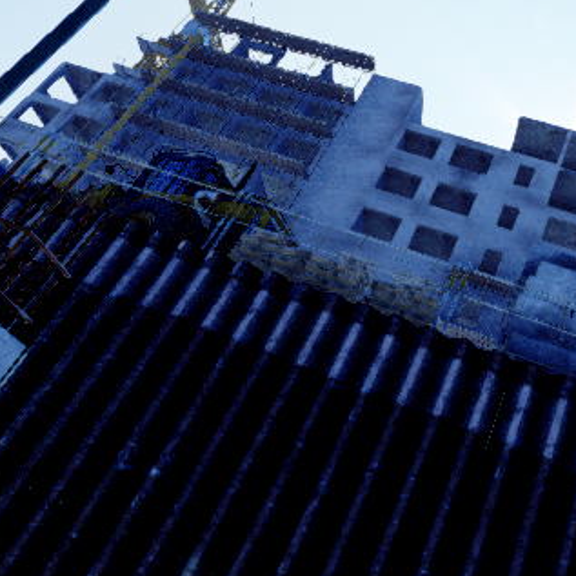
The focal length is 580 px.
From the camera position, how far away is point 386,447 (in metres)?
7.24

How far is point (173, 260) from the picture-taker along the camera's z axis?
9.34 meters

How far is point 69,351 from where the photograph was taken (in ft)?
28.7

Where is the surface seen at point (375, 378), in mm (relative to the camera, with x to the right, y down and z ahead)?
(1212, 1236, 7768)

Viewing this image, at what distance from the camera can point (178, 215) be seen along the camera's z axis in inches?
494

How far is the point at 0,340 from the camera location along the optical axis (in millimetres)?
4028

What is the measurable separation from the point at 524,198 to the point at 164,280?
34.9 m

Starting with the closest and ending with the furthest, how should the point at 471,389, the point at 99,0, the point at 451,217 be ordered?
the point at 471,389, the point at 99,0, the point at 451,217

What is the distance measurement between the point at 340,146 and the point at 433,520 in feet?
128

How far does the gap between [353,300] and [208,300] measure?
240 cm

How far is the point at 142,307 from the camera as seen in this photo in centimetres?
895

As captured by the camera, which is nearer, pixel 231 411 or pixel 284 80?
pixel 231 411

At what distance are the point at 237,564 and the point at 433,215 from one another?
1361 inches

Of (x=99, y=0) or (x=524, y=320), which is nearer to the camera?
(x=524, y=320)

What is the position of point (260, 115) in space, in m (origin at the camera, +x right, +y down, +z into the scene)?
(-1.65, -12.81, 45.21)

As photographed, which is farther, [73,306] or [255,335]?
[73,306]

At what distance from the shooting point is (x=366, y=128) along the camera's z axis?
4394 centimetres

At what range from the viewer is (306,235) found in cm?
3937

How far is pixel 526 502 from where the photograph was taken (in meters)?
6.60

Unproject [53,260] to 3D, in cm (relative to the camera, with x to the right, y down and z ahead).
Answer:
(-152, -17, 426)

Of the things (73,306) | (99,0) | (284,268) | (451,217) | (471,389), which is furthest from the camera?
(451,217)

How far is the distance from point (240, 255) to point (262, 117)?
36.8 m

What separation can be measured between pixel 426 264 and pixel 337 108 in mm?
15831
